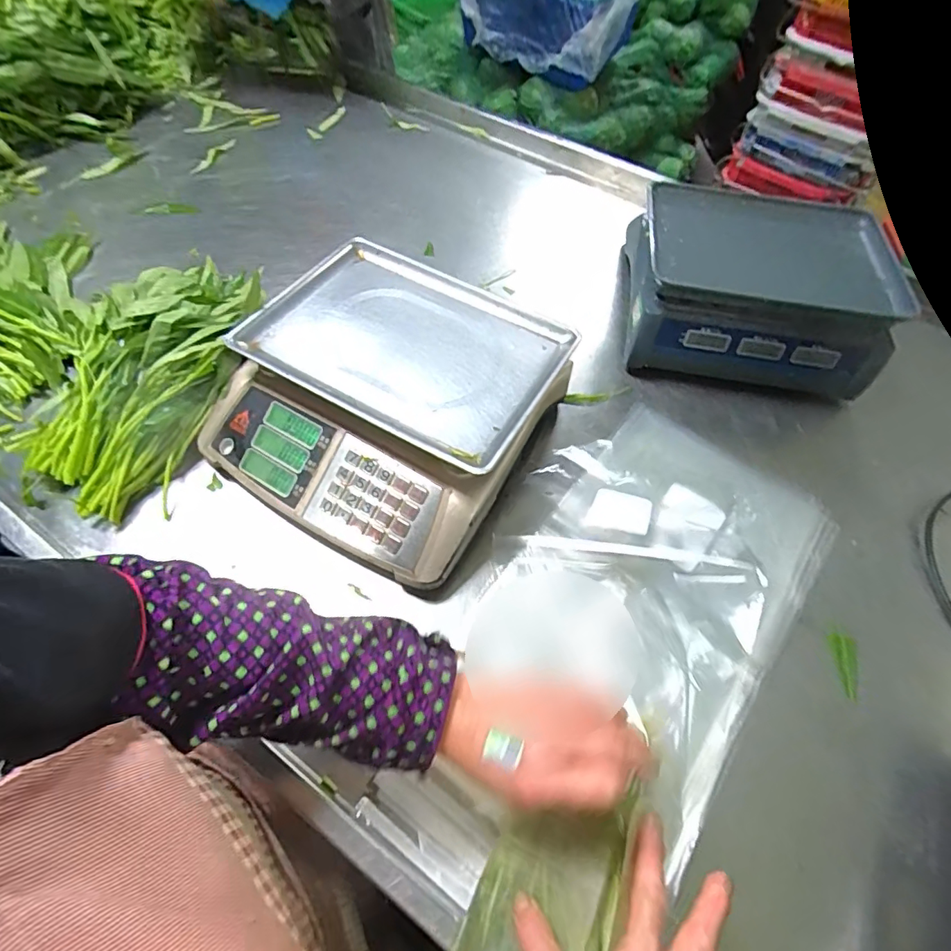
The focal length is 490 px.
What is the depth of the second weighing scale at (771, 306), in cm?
72.4
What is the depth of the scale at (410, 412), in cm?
59.3
